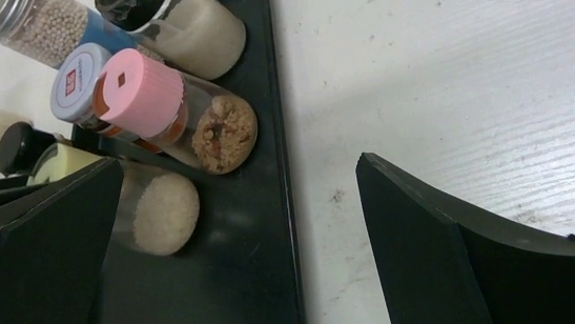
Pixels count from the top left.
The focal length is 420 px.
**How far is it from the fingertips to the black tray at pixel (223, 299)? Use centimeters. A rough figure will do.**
17 centimeters

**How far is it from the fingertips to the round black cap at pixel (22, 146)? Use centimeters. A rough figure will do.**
21 centimeters

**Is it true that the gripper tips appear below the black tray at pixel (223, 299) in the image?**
no

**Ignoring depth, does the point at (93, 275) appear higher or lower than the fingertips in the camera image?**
lower

